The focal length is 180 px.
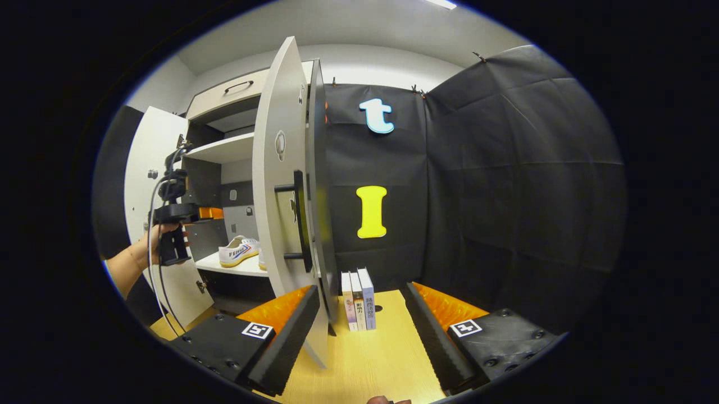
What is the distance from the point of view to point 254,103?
0.432 m

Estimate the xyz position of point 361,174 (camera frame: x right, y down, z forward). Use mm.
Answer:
(8, -209, 1010)

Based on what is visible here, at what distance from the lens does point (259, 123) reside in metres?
0.170

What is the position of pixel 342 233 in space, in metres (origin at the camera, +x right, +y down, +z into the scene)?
(-0.098, 0.172, 1.013)

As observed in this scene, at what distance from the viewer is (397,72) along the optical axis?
1.017 metres

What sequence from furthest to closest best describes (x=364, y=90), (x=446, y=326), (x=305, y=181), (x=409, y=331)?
(x=364, y=90) > (x=409, y=331) > (x=305, y=181) > (x=446, y=326)

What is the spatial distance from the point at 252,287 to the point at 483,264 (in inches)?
42.55

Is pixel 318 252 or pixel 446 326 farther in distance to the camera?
pixel 318 252

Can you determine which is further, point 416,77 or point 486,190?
point 416,77

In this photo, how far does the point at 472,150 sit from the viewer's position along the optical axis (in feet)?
2.372

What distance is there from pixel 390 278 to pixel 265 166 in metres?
1.150

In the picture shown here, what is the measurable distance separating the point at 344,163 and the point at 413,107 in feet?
2.265

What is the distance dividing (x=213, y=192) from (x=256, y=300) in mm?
556

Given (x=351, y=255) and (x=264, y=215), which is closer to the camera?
(x=264, y=215)

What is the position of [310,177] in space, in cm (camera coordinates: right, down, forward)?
(-12.2, -8.2, 43.1)

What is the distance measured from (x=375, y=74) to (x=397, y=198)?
3.525ft

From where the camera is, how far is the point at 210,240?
0.558 meters

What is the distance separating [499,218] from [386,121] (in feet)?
2.941

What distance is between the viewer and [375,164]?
1.022m

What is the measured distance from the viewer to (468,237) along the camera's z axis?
2.606 feet

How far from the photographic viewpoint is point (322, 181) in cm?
57.1

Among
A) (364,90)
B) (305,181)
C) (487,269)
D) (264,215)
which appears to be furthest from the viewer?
(364,90)

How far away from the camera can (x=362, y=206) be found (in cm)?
102.8
